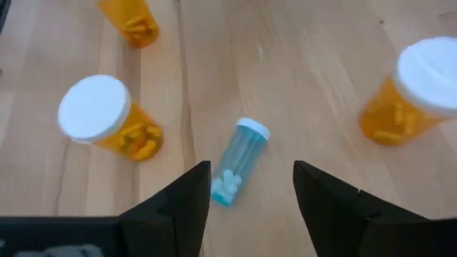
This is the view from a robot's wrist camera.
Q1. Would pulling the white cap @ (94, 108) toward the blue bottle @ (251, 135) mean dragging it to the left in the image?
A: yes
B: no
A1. B

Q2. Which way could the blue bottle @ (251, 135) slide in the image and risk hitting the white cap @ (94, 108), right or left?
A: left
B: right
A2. A

